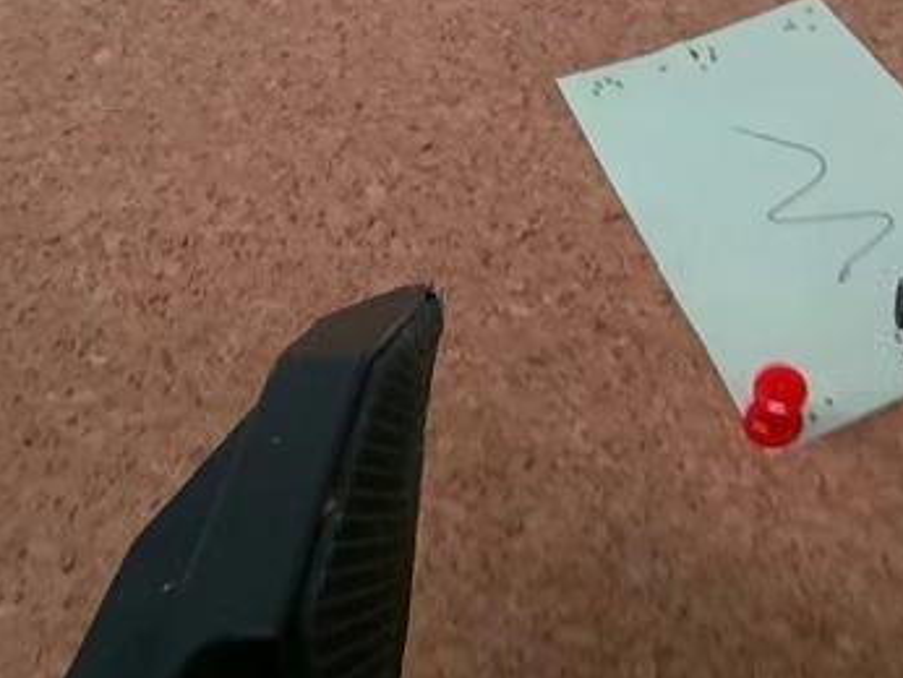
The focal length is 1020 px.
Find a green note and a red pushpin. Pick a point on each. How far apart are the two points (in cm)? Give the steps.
Green note: pixel (786, 183), depth ≈ 16.5 cm
Red pushpin: pixel (781, 392), depth ≈ 13.3 cm
Difference in the image plane ≈ 2.9 cm
Depth difference = 16.5 - 13.3 = 3.2 cm
Total distance = sqrt(difference in the image plane^2 + depth difference^2) = sqrt(2.9^2 + 3.2^2) = 4.3 cm
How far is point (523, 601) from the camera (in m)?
0.123
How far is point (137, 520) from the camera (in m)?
0.129
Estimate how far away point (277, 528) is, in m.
0.064
